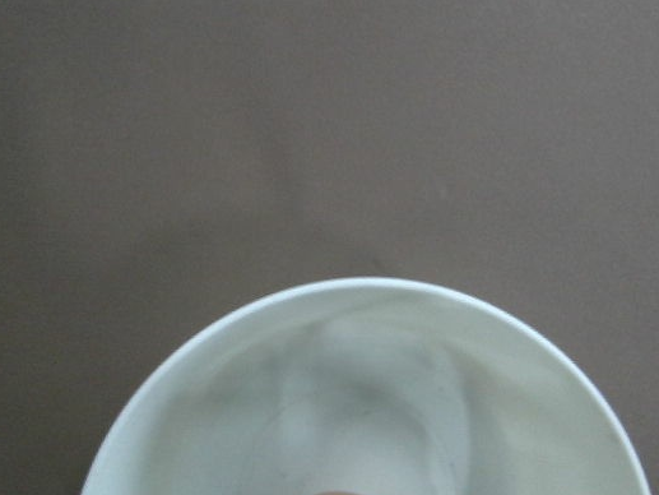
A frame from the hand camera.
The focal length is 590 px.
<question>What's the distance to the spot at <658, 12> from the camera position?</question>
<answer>17.8 cm</answer>
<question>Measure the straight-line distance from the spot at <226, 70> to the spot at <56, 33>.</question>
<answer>4.9 cm</answer>
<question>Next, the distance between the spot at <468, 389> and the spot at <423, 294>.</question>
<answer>3.7 cm</answer>
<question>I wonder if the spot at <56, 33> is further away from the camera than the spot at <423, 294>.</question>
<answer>Yep</answer>
